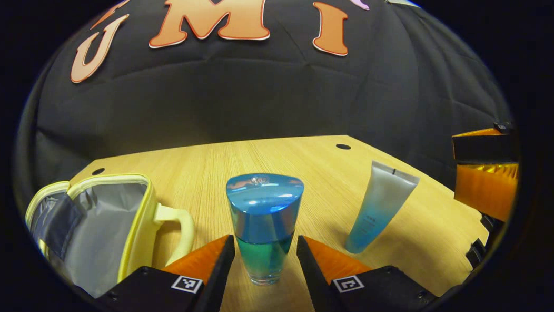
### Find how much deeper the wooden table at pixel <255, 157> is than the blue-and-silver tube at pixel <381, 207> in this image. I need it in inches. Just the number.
13.0

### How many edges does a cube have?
Twelve edges

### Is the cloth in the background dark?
Yes, the background cloth is dark.

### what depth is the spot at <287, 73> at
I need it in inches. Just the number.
20.4

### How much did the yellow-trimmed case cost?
Can't tell from the photo

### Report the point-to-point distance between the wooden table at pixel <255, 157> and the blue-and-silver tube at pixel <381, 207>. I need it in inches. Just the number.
14.7

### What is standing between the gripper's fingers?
A bottle with a shiny blue cap

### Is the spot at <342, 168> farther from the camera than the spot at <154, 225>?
Yes.

